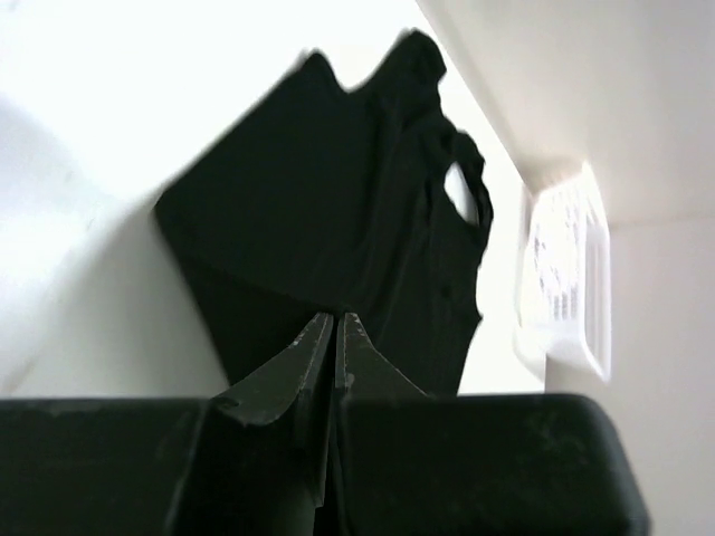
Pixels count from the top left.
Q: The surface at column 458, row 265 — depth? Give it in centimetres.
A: 55.8
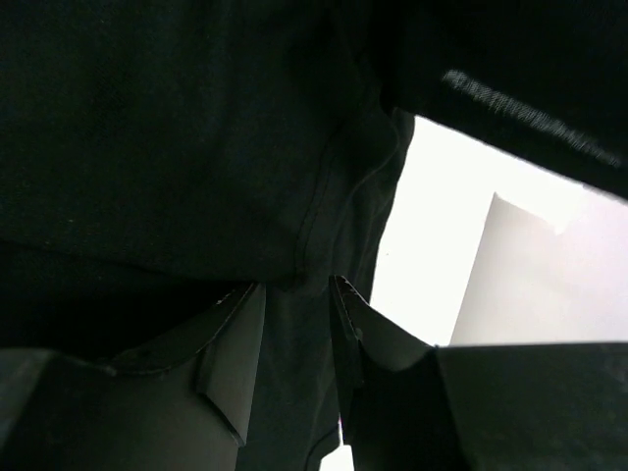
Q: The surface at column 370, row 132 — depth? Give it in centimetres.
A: 16.4
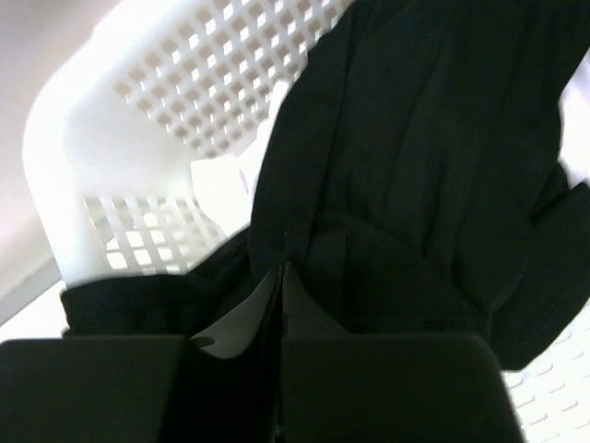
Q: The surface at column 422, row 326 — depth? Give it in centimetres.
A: 13.8
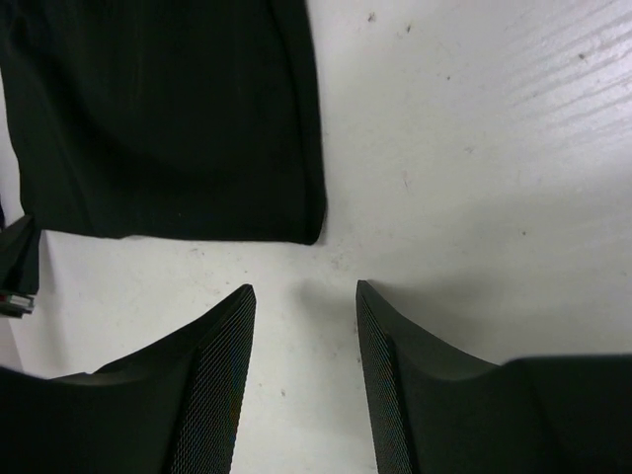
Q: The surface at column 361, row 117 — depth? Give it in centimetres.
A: 13.7
